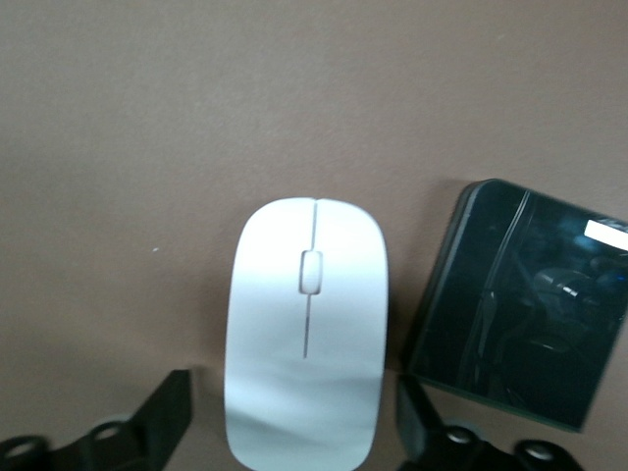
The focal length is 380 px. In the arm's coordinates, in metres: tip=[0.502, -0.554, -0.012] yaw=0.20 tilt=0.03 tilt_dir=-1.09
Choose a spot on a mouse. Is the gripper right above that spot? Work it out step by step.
Mouse: at (306, 325)
Going straight down, the gripper lands at: (293, 383)
Gap right in the picture ~ 0.007 m
Gap up in the picture ~ 0.034 m
Picture right, in the arm's axes = (cos(yaw), sin(yaw)) = (cos(0.20), sin(0.20)) = (0.980, 0.199)
Picture up, in the arm's axes = (-sin(yaw), cos(yaw)) = (-0.199, 0.980)
Move = gap right * picture right + gap up * picture up = 0.007 * (0.980, 0.199) + 0.034 * (-0.199, 0.980) = (0.000, 0.035) m
New position = tip + move = (0.502, -0.554) + (0.000, 0.035) = (0.502, -0.519) m
Distance to move = sqrt(0.000**2 + 0.035**2) = 0.035 m
Lined up (within 0.02 m)? 0.035 >= 0.02, so no
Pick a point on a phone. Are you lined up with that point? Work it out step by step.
Phone: at (520, 315)
Going straight down, the gripper lands at: (293, 383)
Gap right in the picture ~ 0.088 m
Gap up in the picture ~ 0.033 m
Picture right, in the arm's axes = (cos(yaw), sin(yaw)) = (cos(0.20), sin(0.20)) = (0.980, 0.199)
Picture up, in the arm's axes = (-sin(yaw), cos(yaw)) = (-0.199, 0.980)
Move = gap right * picture right + gap up * picture up = 0.088 * (0.980, 0.199) + 0.033 * (-0.199, 0.980) = (0.080, 0.050) m
New position = tip + move = (0.502, -0.554) + (0.080, 0.050) = (0.582, -0.504) m
Distance to move = sqrt(0.080**2 + 0.050**2) = 0.094 m
Lined up (within 0.02 m)? 0.094 >= 0.02, so no
